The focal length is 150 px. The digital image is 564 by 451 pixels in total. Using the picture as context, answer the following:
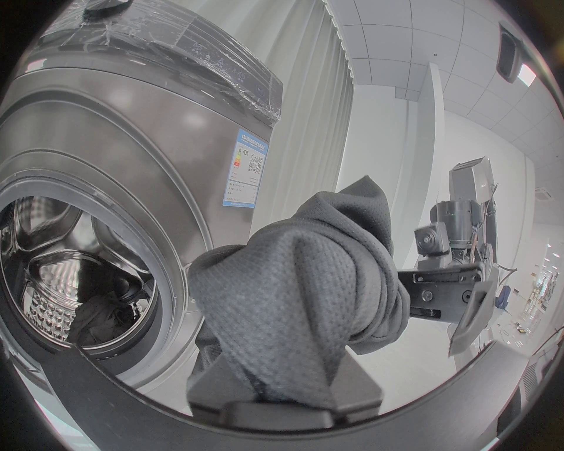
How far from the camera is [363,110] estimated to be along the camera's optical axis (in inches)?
72.47

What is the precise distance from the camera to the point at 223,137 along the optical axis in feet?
0.55

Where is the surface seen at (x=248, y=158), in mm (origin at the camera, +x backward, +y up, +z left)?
(-210, 99, 48)

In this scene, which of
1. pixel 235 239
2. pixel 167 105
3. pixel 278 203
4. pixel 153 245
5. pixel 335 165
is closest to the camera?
pixel 167 105

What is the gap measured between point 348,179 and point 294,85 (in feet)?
5.66

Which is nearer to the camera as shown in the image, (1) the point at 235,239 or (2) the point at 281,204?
(1) the point at 235,239

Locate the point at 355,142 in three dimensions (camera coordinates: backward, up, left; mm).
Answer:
(-2028, 1279, -1145)

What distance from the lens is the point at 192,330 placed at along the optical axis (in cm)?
21.6

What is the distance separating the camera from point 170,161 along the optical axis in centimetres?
13.0

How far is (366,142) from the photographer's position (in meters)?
1.95

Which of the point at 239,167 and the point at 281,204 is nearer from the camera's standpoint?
the point at 239,167

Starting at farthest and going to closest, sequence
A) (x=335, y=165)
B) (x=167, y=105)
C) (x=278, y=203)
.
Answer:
(x=335, y=165)
(x=278, y=203)
(x=167, y=105)

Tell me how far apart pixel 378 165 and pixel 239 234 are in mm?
2464

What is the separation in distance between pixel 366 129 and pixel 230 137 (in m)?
2.58

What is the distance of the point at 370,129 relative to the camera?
1.88 metres

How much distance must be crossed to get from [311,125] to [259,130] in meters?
1.20

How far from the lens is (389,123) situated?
5.644ft

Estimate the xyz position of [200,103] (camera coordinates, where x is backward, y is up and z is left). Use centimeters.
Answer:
(-12.6, 13.3, 8.8)

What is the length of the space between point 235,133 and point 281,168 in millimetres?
865

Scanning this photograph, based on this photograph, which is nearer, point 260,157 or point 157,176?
point 157,176

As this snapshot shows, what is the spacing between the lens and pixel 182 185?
0.492ft

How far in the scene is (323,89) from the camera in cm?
109.6

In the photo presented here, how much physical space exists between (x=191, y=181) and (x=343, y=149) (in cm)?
253.6
